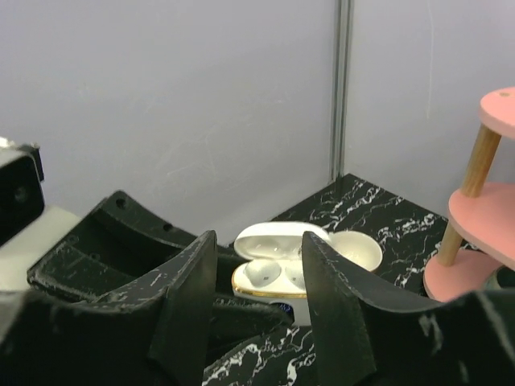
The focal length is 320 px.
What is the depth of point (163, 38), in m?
0.52
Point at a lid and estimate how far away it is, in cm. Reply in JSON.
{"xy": [276, 240], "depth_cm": 16.1}
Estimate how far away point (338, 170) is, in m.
0.95
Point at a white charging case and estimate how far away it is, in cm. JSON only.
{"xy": [270, 279], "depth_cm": 15.2}
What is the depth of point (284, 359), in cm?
52.1
